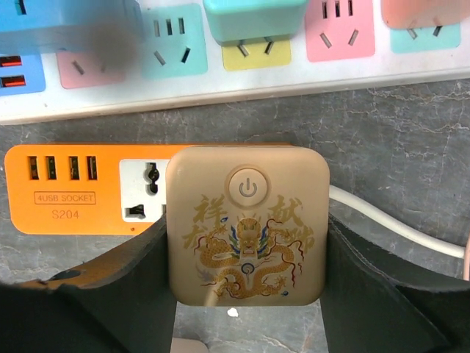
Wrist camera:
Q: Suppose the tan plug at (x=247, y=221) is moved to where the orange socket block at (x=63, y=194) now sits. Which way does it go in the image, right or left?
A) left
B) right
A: A) left
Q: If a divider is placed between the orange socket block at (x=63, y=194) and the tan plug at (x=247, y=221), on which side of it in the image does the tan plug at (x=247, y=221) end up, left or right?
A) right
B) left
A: A) right
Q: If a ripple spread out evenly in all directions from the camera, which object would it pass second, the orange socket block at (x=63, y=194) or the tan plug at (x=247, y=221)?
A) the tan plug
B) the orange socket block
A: B) the orange socket block
